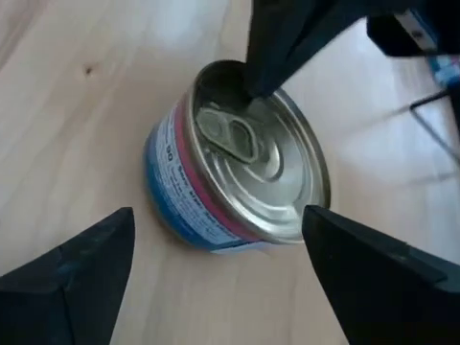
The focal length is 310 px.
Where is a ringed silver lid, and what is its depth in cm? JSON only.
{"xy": [258, 149], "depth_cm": 13.6}
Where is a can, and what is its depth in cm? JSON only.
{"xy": [237, 172], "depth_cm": 12.2}
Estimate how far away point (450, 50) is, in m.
0.167
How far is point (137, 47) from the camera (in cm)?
17.0
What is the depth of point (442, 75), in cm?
57.7
